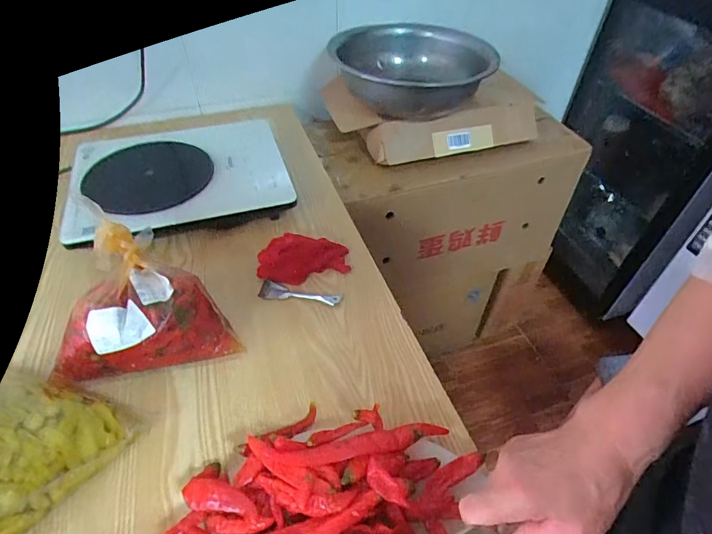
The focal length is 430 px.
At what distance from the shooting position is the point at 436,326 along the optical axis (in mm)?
1231

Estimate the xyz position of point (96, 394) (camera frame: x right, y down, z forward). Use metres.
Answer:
(-0.304, 0.149, 0.504)

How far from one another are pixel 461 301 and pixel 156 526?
0.956m

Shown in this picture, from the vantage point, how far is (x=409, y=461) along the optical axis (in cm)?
43.1

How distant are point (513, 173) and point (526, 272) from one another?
0.451 m

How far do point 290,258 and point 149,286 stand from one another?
20.4 cm

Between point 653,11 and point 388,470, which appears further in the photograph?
point 653,11

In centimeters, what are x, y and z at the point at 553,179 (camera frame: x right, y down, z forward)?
(46.8, -20.7, 101.7)

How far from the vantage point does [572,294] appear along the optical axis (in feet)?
4.694

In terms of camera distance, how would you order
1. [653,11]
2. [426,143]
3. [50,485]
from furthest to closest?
[653,11] > [426,143] > [50,485]

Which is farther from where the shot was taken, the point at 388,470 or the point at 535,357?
the point at 535,357

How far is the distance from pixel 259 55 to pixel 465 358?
3.322 ft

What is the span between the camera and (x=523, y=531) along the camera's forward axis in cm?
32.6

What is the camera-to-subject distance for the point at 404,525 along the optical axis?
38.3 cm

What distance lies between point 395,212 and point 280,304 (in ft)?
1.365

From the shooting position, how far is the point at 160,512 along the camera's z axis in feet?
1.380

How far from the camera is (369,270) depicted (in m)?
0.649

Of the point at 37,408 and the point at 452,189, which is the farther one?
the point at 452,189

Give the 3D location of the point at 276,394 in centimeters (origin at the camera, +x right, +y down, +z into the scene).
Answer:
(-9.8, 15.6, 52.6)

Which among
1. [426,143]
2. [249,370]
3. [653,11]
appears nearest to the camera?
[249,370]

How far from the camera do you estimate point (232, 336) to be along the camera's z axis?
21.73 inches

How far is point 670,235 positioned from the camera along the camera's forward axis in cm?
123.9

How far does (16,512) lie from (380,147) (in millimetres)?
742
